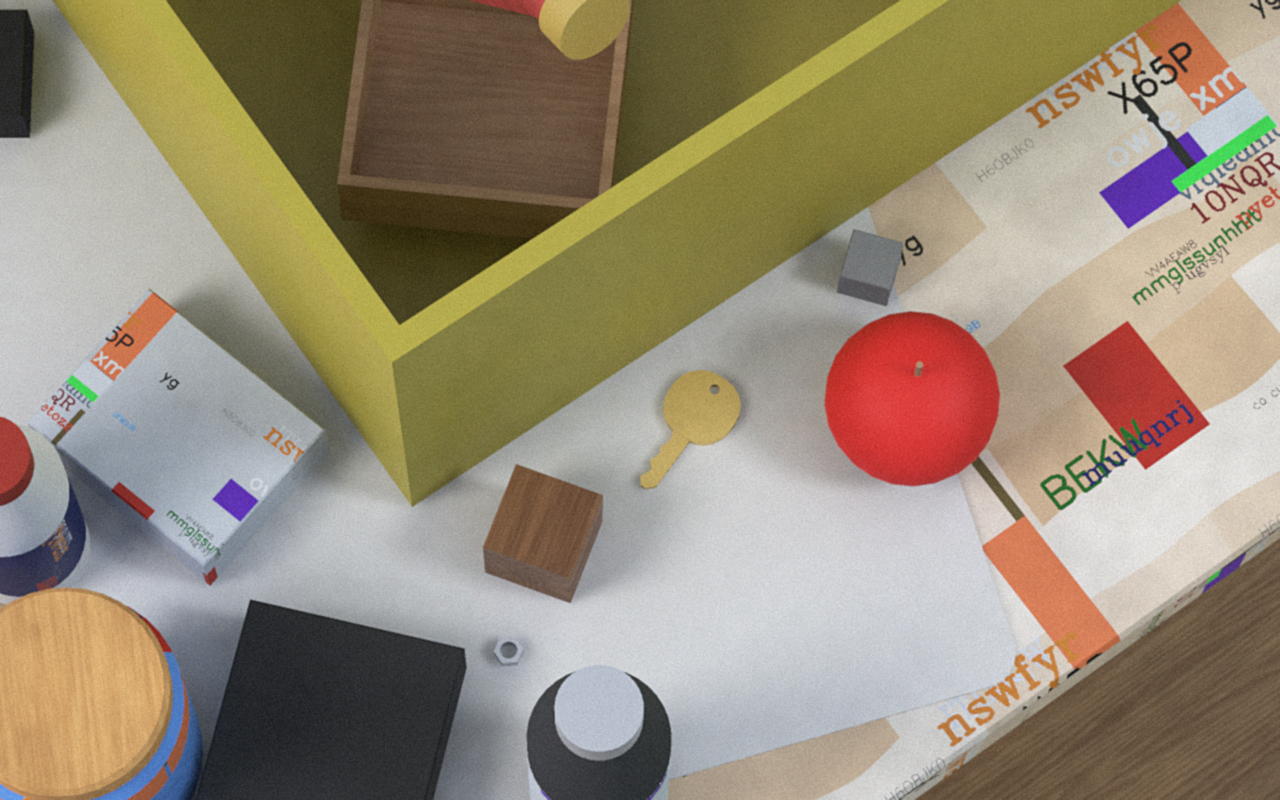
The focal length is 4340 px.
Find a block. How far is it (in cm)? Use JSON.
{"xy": [543, 533], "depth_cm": 158.7}
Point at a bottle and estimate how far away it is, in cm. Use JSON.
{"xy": [599, 739], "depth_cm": 145.6}
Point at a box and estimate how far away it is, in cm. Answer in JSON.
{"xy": [180, 436], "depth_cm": 160.3}
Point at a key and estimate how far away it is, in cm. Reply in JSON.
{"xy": [694, 419], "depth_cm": 163.4}
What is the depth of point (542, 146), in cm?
163.7
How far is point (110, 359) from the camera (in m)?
1.612
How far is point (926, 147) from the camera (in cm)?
164.5
